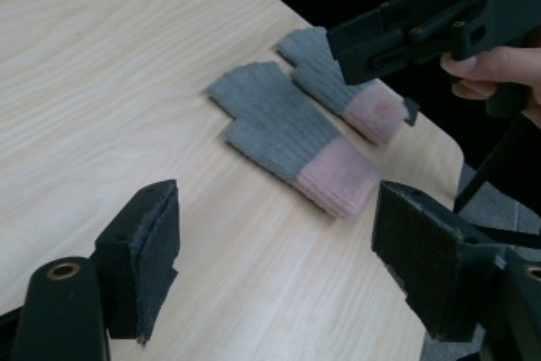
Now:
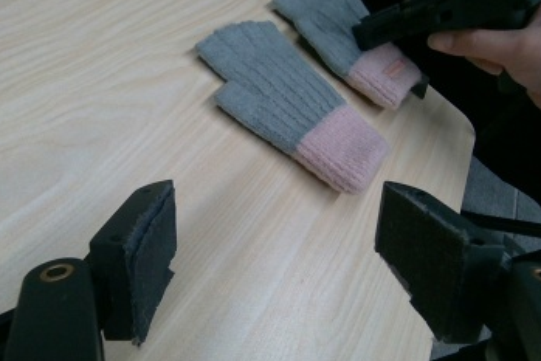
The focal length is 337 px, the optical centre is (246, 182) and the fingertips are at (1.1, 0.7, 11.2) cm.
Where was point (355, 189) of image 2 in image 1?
[349, 215]
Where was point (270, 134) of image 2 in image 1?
[274, 166]
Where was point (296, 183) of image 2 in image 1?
[297, 210]
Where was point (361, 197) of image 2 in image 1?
[355, 221]
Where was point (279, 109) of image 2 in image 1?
[282, 143]
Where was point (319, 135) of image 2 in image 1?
[317, 166]
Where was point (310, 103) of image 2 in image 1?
[309, 136]
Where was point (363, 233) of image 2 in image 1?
[358, 253]
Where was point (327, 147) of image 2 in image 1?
[325, 178]
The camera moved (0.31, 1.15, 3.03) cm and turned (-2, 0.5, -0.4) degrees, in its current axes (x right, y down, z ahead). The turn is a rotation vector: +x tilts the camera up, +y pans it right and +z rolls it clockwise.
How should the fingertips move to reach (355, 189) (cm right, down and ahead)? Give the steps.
In image 1: (349, 215)
Lens distortion: small
Corrected for the turn = (349, 215) rotated by (2, -0.5, 0.4) degrees = (345, 204)
Shift in y = 204 - 189 = 15 px
Pixels from centre = 204 - 182 = 22 px
Depth = (focal length * move down - pixels from centre * move ahead) / shift = (337 * 1.15 - 22 * 3.03) / 15 = (387.55 - 66.66) / 15 = 320.89 / 15 = 21.4 cm
Right of the camera = (x - centre x) * depth / focal length = (355 - 246) * 21.4 / 337 = 6.9 cm
Down from the camera = (y - centre y) * depth / focal length = (189 - 182) * 21.4 / 337 = 0.4 cm
From the fingertips = (right, down, depth) - fingertips = (6.9, 0.4, 21.4) - (1.1, 0.7, 11.2) = (5.8, -0.3, 10.2) cm
Between the fingers? no
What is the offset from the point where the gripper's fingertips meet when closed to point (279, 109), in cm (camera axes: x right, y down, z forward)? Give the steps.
In image 1: (282, 143)
Lens distortion: small
Corrected for the turn = (282, 143) rotated by (2, -0.5, 0.4) degrees = (280, 131)
Shift in y = 131 - 109 = 22 px
Pixels from centre = 131 - 182 = -51 px
Depth = (focal length * move down - pixels from centre * move ahead) / shift = (337 * 1.15 - (-51) * 3.03) / 22 = (387.55 - (-154.53)) / 22 = 542.08 / 22 = 24.6 cm
Right of the camera = (x - centre x) * depth / focal length = (279 - 246) * 24.6 / 337 = 2.4 cm
Down from the camera = (y - centre y) * depth / focal length = (109 - 182) * 24.6 / 337 = -5.3 cm
From the fingertips = (right, down, depth) - fingertips = (2.4, -5.3, 24.6) - (1.1, 0.7, 11.2) = (1.3, -6.0, 13.4) cm
Between the fingers? no
